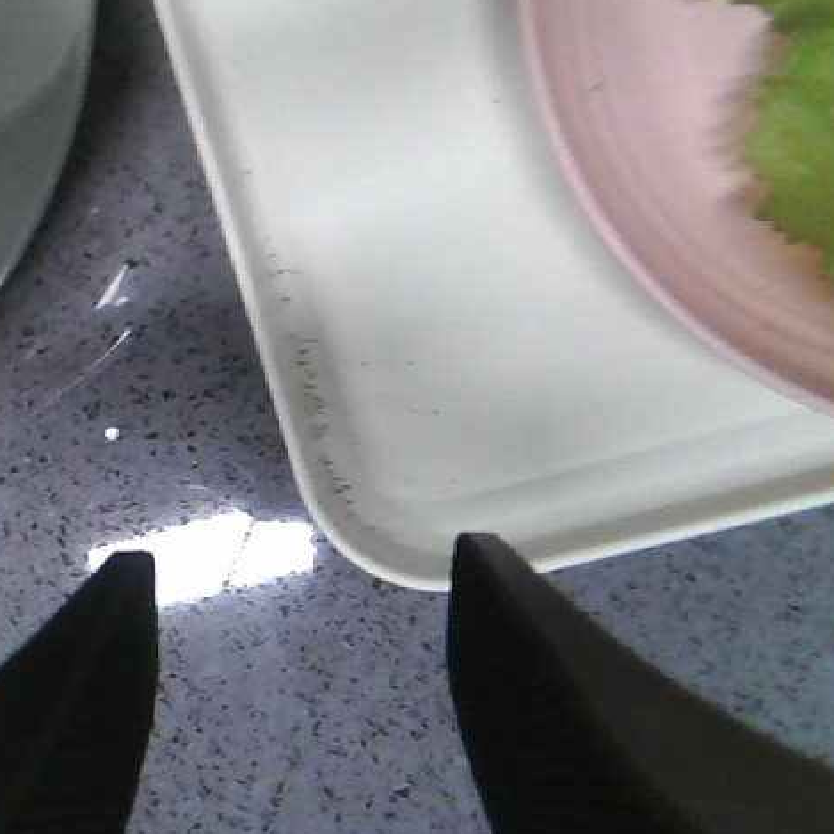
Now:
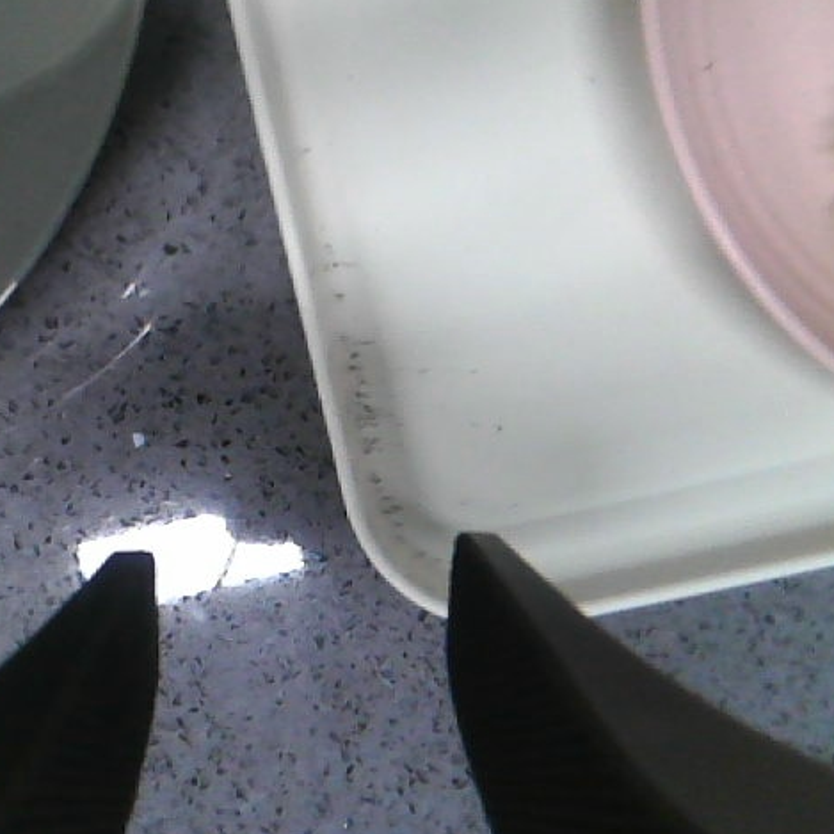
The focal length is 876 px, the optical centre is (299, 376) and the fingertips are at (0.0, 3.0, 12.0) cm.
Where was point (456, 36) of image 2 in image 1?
[375, 65]
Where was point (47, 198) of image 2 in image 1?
[14, 221]
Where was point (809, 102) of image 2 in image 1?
[691, 114]
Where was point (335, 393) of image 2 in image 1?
[284, 386]
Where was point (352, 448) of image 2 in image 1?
[303, 434]
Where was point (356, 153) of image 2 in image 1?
[293, 172]
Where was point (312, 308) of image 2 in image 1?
[258, 310]
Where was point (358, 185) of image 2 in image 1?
[296, 200]
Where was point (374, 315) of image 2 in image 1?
[317, 315]
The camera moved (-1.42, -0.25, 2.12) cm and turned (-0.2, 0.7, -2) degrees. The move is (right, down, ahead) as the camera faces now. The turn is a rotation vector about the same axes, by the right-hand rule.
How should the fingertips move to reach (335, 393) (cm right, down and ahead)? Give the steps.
Same point in image 1: (284, 386)
Lens distortion: small
Without the rotation = (284, 386) rotated by (0.2, -0.7, 2) degrees = (273, 382)
Parallax in x = 273 - 335 = -62 px
Pixels from centre = 273 - 299 = -26 px
Depth = (focal length * move right - pixels from centre * move ahead) / parallax = (876 * (-1.42) - (-26) * 2.12) / (-62) = (-1243.92 - (-55.12)) / (-62) = -1188.8 / (-62) = 19.2 cm
Right of the camera = (x - centre x) * depth / focal length = (335 - 299) * 19.2 / 876 = 0.8 cm
Down from the camera = (y - centre y) * depth / focal length = (393 - 376) * 19.2 / 876 = 0.4 cm
From the fingertips = (right, down, depth) - fingertips = (0.8, 0.4, 19.2) - (0.0, 3.0, 12.0) = (0.8, -2.6, 7.2) cm
Would closing now pinch that exact spot? no
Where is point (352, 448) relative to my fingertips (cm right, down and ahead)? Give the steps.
Same point in image 1: (303, 434)
Lens distortion: small
Without the rotation = (303, 434) rotated by (0.2, -0.7, 2) degrees = (290, 431)
Parallax in x = 290 - 352 = -62 px
Pixels from centre = 290 - 299 = -9 px
Depth = (focal length * move right - pixels from centre * move ahead) / parallax = (876 * (-1.42) - (-9) * 2.12) / (-62) = (-1243.92 - (-19.08)) / (-62) = -1224.84 / (-62) = 19.8 cm
Right of the camera = (x - centre x) * depth / focal length = (352 - 299) * 19.8 / 876 = 1.2 cm
Down from the camera = (y - centre y) * depth / focal length = (448 - 376) * 19.8 / 876 = 1.6 cm
From the fingertips = (right, down, depth) - fingertips = (1.2, 1.6, 19.8) - (0.0, 3.0, 12.0) = (1.2, -1.4, 7.8) cm
Would closing now pinch that exact spot? no
